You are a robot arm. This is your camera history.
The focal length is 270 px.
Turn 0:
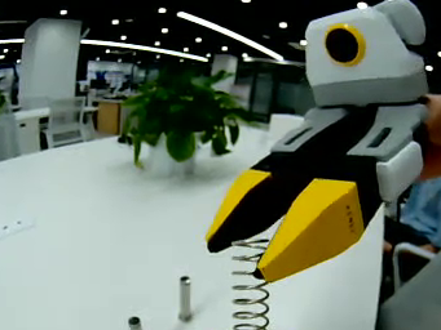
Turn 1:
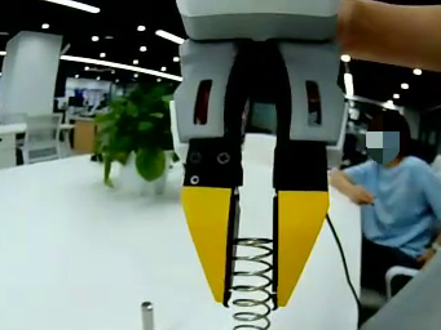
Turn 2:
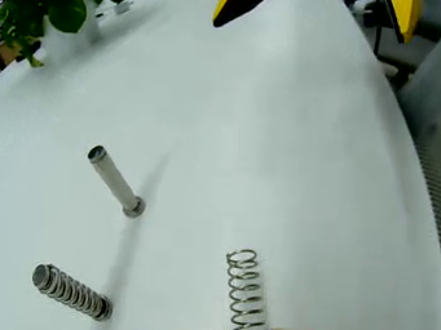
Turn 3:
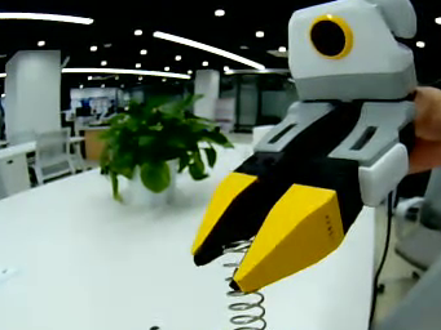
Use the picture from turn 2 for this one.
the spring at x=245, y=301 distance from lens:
13.4 centimeters
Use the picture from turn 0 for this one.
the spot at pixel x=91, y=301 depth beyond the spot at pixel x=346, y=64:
13.0 centimeters
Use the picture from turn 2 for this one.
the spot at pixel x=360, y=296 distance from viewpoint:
12.4 centimeters
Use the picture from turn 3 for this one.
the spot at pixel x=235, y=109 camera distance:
582.8 centimeters
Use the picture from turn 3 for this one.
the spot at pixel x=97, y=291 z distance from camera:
37.0 centimeters
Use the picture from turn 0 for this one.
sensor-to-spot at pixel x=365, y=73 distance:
14.6 centimeters
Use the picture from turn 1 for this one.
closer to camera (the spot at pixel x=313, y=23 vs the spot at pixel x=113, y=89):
the spot at pixel x=313, y=23
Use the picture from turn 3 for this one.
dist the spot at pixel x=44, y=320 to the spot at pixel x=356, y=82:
45.4 centimeters
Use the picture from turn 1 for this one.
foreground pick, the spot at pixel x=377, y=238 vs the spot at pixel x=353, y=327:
the spot at pixel x=353, y=327
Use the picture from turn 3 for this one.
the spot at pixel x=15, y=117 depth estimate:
401.0 centimeters
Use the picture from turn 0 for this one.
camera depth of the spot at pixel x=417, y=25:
13.0 centimeters
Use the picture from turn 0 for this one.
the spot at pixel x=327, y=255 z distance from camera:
10.1 centimeters
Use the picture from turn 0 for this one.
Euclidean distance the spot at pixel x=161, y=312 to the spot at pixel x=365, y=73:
31.2 centimeters
